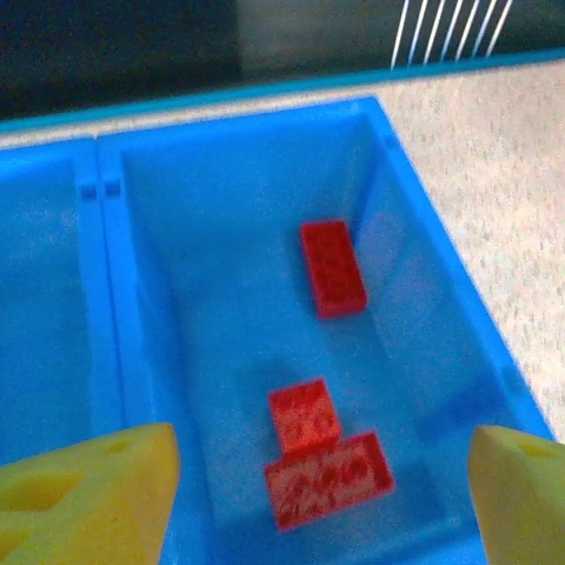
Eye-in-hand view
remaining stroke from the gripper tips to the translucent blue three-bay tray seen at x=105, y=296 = 0.09 m
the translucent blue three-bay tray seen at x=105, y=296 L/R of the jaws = Left
